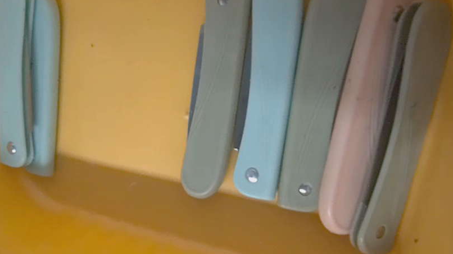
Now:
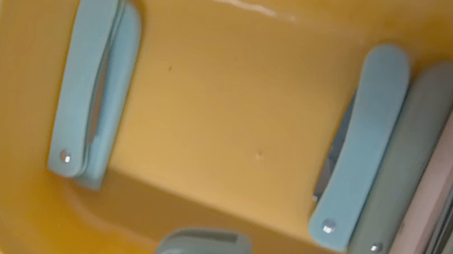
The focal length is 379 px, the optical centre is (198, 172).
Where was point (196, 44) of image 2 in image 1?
[108, 15]
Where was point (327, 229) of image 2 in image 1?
[252, 178]
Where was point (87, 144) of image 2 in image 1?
[29, 134]
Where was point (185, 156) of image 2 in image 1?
[119, 129]
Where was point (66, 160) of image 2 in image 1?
[13, 151]
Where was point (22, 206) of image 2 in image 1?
out of view
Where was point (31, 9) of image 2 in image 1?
out of view
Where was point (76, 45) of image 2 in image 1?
out of view
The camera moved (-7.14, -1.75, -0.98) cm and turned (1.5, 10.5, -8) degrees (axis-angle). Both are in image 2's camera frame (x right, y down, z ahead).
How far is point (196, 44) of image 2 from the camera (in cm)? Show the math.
Match in image 1: (108, 15)
Lens distortion: small, but non-square pixels can throw off triangulation
Depth by eye ≈ 20.1 cm
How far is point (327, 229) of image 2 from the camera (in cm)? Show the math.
Match in image 1: (252, 178)
Lens distortion: small
With the camera's turn undone = (252, 178) rotated by (-1.5, -10.5, 8) degrees = (180, 190)
Shift in x = 180 - 327 = -147 px
Pixels from centre = 180 - 198 = -18 px
Depth = (focal length * move right - pixels from centre * move ahead) / shift = (379 * (-7.14) - (-18) * (-0.98)) / (-147) = (-2706.06 - 17.64) / (-147) = -2723.7 / (-147) = 18.5 cm
